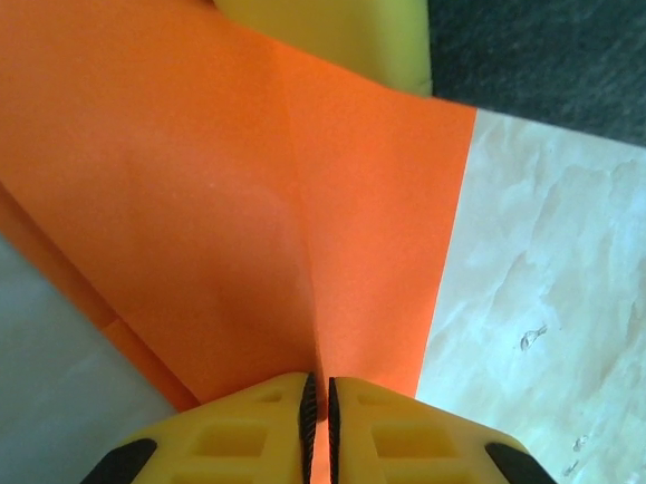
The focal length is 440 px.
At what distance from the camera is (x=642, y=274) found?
0.594ft

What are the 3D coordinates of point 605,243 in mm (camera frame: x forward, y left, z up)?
(159, -102, -1)

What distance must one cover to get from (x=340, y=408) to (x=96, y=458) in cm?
4.2

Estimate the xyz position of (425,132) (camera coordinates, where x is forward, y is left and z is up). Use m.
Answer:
(0.100, -0.023, 0.025)

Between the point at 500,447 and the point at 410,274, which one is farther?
the point at 410,274

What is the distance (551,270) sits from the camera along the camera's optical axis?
142mm

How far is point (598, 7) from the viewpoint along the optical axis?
0.04 m

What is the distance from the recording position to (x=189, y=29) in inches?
2.65

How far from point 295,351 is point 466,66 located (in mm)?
66

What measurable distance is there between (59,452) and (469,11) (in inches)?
3.32

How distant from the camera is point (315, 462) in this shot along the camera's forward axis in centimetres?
9.8

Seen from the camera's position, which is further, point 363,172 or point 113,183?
point 363,172

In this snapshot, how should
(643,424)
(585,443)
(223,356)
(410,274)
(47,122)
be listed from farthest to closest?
1. (643,424)
2. (585,443)
3. (410,274)
4. (223,356)
5. (47,122)

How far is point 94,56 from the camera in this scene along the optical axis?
61mm

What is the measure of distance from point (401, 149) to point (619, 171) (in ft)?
0.34

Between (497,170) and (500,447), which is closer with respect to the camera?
(500,447)

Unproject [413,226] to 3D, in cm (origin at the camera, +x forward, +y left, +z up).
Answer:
(10.4, -2.1, 0.4)

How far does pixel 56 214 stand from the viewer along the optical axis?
63mm

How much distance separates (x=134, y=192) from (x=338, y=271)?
1.73 inches

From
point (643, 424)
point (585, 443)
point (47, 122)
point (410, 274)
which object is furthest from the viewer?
point (643, 424)

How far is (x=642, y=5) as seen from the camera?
0.04 metres

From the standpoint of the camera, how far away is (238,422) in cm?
7.0

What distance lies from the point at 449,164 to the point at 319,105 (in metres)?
0.04
